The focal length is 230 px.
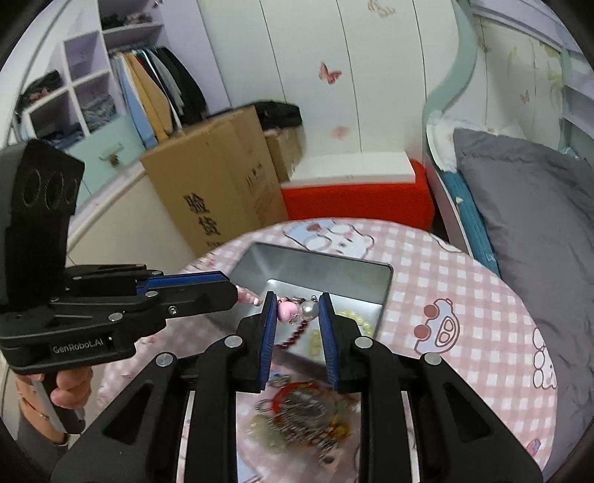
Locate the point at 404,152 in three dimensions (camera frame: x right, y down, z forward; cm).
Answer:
(62.6, -52.3, 115.6)

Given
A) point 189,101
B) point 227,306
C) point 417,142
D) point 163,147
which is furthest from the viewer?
point 417,142

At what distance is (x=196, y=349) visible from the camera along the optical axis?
0.228 m

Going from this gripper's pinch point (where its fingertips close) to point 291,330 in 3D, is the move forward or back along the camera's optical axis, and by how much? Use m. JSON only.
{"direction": "forward", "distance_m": 0.091}

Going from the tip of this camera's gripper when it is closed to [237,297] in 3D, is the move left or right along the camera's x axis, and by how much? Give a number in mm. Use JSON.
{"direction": "left", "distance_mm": 35}

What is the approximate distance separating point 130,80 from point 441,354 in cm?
134.6

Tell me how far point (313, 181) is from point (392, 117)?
589 mm

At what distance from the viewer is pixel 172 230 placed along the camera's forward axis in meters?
1.006

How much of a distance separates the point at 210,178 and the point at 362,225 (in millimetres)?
626

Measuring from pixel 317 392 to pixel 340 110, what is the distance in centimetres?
129.4

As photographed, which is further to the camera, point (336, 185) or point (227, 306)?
point (336, 185)

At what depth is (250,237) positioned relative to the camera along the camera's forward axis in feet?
1.168

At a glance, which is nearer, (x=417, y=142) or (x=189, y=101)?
(x=189, y=101)

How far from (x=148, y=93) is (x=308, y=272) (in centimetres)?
115.2

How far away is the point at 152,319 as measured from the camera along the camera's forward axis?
8.2 centimetres

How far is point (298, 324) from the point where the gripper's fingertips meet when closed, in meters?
0.106

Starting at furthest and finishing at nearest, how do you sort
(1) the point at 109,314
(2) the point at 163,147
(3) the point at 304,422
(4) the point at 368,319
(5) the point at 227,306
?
(2) the point at 163,147
(4) the point at 368,319
(3) the point at 304,422
(5) the point at 227,306
(1) the point at 109,314

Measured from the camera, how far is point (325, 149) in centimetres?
129.8

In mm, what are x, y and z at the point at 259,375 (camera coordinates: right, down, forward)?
(-13, 45, 68)

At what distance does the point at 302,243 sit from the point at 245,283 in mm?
110

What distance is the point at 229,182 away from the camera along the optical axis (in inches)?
29.62

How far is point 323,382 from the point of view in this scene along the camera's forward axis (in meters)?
0.176

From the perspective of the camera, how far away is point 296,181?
3.753ft

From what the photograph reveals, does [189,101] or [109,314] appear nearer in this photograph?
[109,314]

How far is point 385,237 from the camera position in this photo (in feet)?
0.934

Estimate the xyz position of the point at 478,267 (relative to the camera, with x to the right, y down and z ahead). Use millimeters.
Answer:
(224, 30, 216)

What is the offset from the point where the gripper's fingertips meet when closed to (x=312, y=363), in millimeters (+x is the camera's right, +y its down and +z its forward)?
(9, 44, 9)
